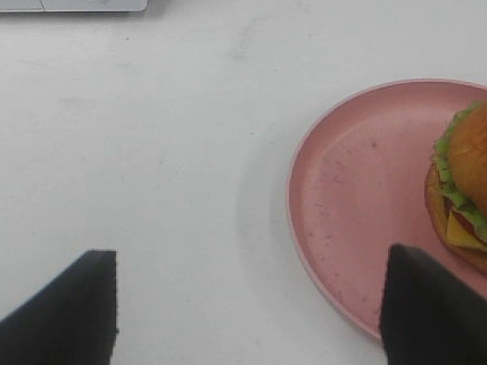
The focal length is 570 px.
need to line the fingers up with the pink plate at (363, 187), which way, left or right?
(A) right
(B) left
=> (A) right
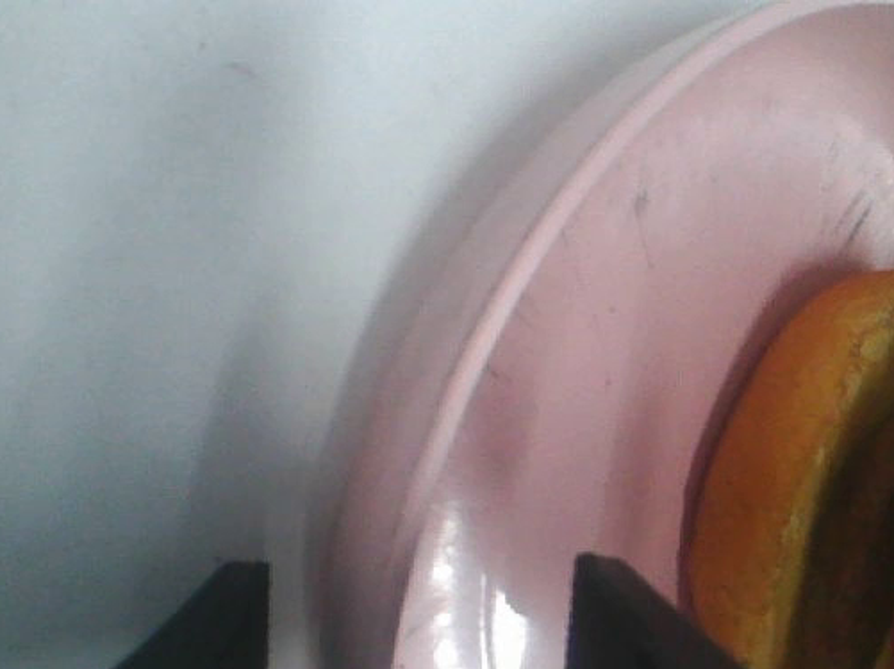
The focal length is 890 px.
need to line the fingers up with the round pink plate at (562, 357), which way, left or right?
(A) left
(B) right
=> (B) right
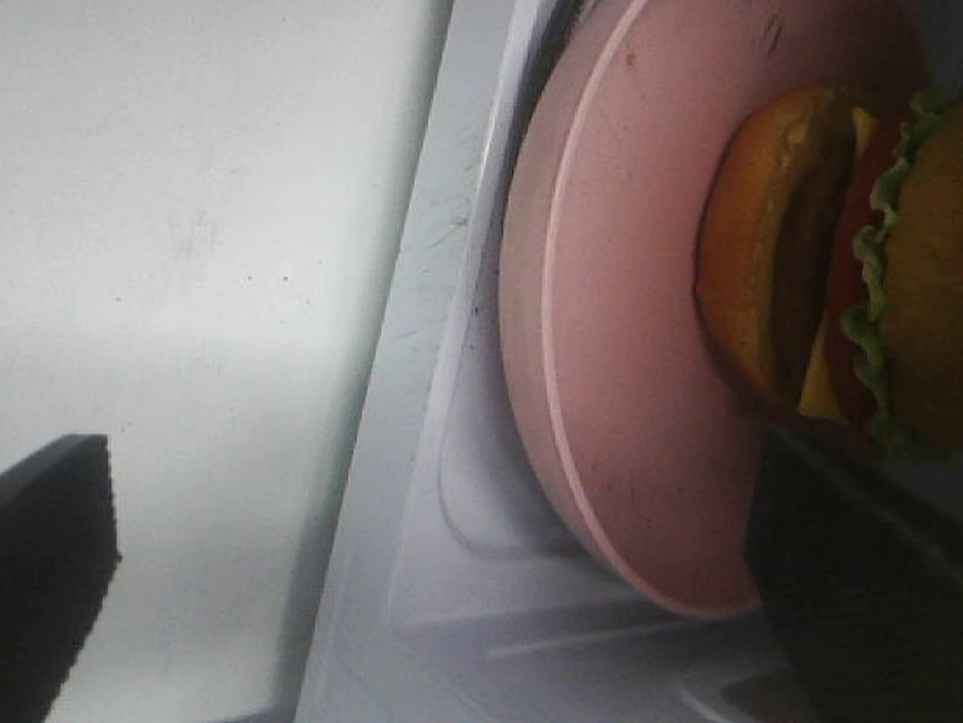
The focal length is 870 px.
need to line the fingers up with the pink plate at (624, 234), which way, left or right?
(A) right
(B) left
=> (A) right
